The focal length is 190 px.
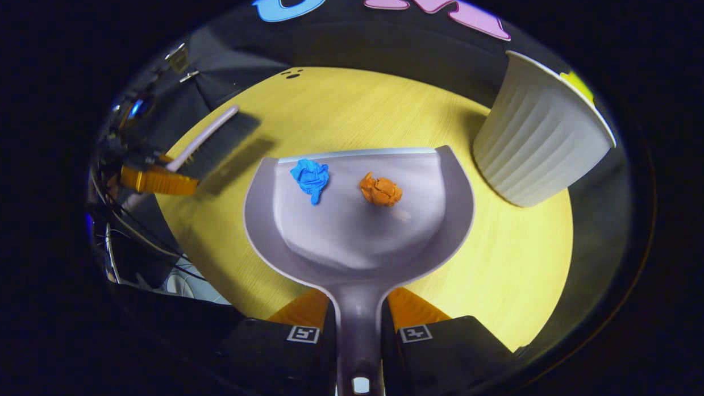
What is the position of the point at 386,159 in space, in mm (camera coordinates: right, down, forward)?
(34, -43, 174)

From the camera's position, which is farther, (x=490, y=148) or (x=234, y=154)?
(x=234, y=154)

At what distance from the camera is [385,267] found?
134 millimetres

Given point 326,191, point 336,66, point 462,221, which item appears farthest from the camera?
point 336,66

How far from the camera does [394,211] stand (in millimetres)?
157

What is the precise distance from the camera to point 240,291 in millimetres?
152

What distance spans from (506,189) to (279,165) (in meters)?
0.288

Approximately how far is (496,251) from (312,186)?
0.752 ft

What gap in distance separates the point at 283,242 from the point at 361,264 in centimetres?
7.3

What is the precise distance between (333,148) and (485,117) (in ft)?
1.259

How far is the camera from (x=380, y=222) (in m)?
0.156

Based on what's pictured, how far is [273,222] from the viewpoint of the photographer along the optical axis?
0.161 metres

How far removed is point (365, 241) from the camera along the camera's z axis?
0.494 feet

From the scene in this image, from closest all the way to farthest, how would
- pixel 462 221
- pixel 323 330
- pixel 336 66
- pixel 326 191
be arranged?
pixel 323 330 < pixel 462 221 < pixel 326 191 < pixel 336 66

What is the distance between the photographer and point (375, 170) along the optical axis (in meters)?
0.174

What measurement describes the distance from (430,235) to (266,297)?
18.1 centimetres

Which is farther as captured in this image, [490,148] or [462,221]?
[490,148]

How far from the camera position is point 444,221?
140 millimetres

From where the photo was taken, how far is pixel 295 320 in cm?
7.4

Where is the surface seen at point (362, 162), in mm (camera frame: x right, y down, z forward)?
(10, -40, 178)

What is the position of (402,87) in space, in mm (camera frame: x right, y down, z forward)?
(123, -318, 368)

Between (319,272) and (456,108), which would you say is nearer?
(319,272)

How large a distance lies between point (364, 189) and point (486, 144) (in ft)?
0.664
